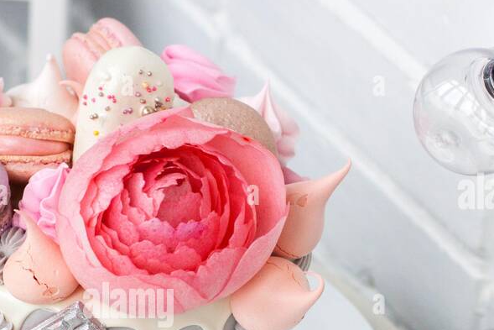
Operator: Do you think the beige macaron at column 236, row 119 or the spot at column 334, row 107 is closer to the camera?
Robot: beige macaron at column 236, row 119
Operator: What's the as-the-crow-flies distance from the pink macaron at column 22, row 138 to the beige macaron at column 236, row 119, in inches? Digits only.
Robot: 3.5
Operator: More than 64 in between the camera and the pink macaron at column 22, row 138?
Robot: No
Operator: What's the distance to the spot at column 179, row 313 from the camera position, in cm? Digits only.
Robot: 77.9
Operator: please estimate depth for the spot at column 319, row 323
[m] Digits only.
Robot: 0.927
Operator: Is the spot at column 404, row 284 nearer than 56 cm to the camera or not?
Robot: No
